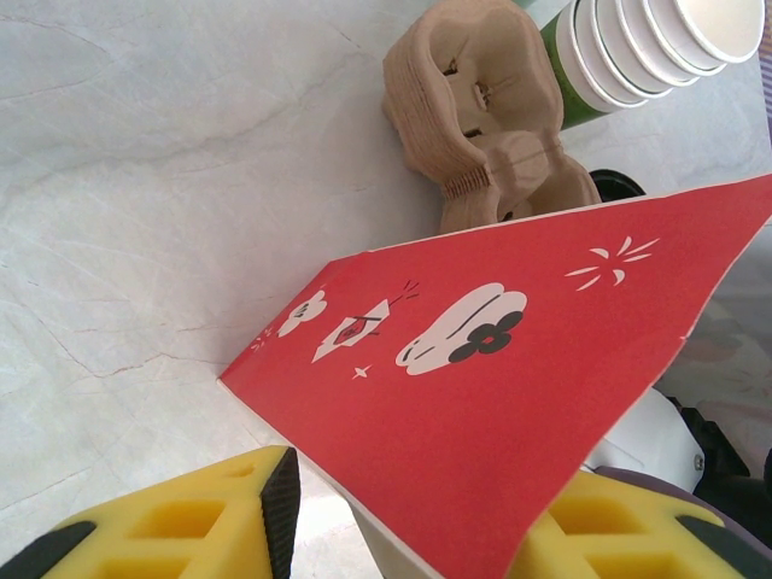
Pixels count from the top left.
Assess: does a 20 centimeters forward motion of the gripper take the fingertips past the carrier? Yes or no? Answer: No.
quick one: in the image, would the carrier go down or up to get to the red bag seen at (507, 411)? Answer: Down.
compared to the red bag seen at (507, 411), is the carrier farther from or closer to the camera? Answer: Farther.
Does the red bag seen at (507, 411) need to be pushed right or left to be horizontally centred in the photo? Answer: Left.
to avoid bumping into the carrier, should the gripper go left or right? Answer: Left.
